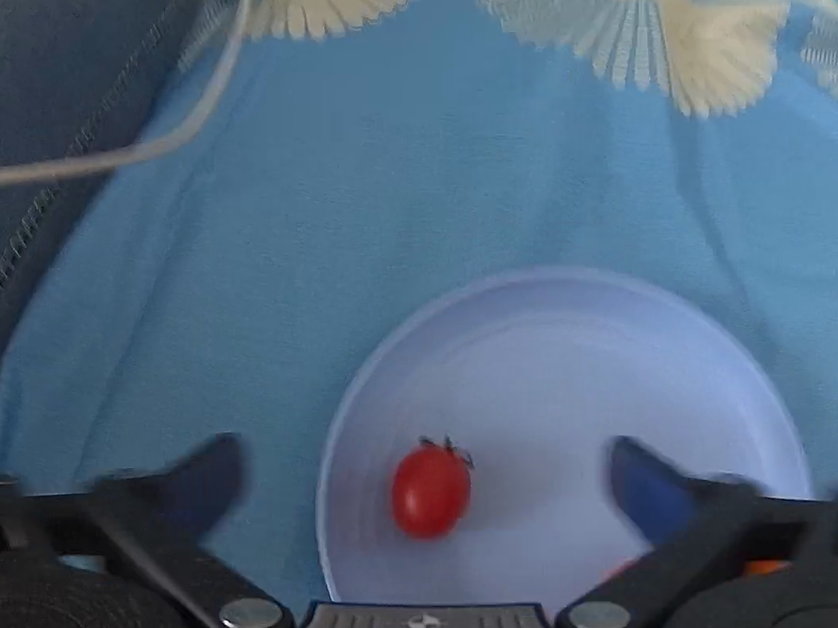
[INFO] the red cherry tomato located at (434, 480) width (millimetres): 27
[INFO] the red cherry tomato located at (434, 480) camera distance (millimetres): 193
